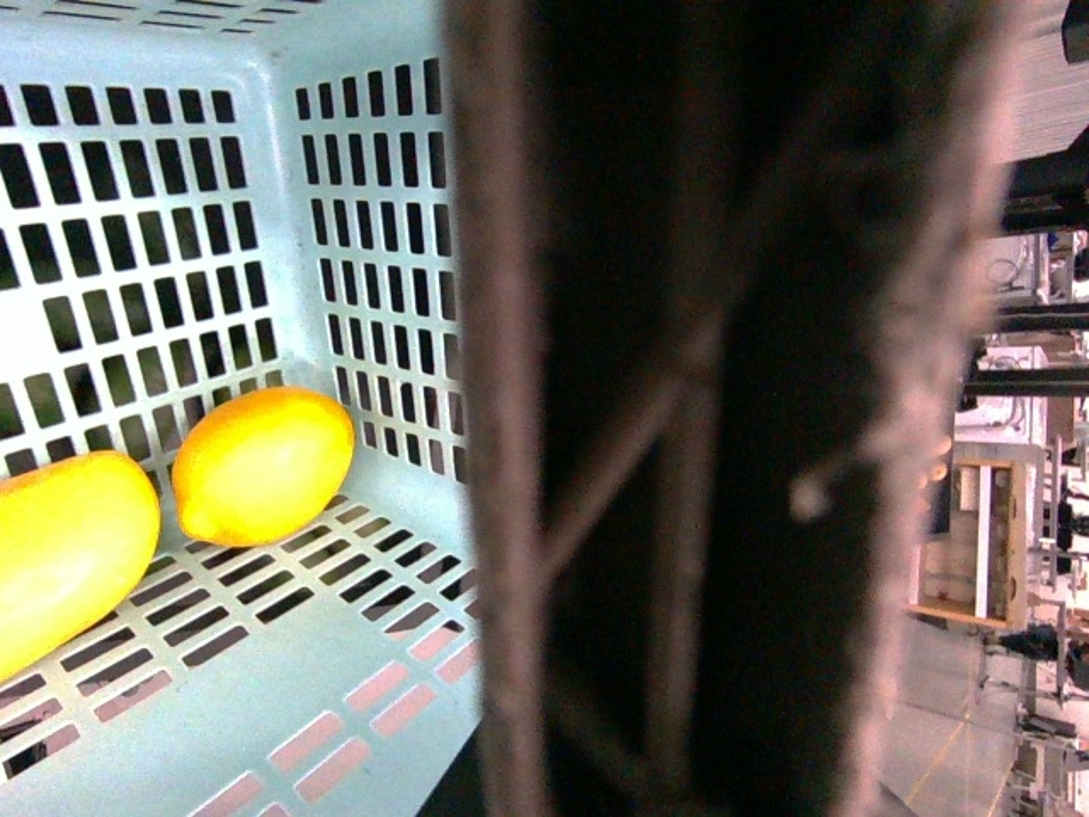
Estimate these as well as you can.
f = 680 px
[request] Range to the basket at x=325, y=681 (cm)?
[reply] From where the picture was taken, the basket at x=325, y=681 is about 25.6 centimetres away.
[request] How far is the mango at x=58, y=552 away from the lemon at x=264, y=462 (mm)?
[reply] The mango at x=58, y=552 and the lemon at x=264, y=462 sit about 78 millimetres from each other.
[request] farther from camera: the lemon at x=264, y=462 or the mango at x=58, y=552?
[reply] Between the lemon at x=264, y=462 and the mango at x=58, y=552, the one lying at greater depth is the lemon.
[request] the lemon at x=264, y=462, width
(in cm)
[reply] The estimated width of the lemon at x=264, y=462 is 7.7 centimetres.
